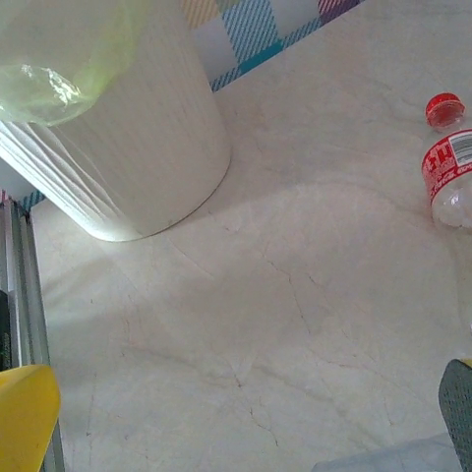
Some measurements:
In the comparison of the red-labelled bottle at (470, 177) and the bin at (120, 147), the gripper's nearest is the red-labelled bottle.
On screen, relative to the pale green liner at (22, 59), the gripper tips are lower.
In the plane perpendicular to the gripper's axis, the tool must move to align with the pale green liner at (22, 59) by 14.7 cm to the left and 6.6 cm up.
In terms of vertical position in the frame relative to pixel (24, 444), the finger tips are further up.
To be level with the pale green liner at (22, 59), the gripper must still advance 20.7 cm.
